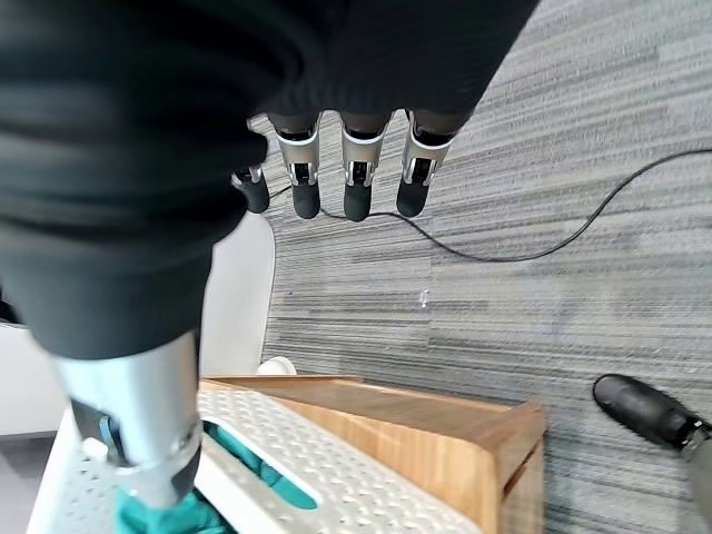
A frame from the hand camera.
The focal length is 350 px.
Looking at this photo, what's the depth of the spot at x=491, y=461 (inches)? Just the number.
8.5

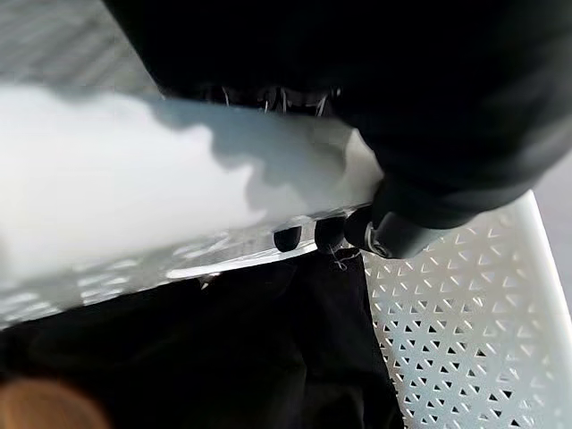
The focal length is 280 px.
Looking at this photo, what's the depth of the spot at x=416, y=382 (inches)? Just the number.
9.6

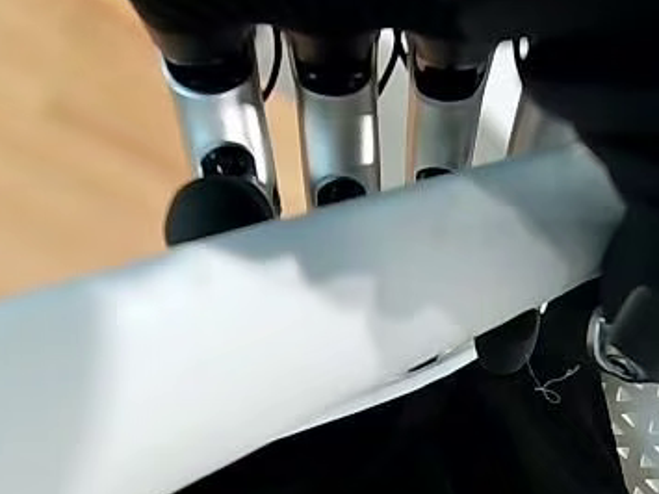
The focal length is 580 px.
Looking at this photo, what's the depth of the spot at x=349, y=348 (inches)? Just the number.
3.5

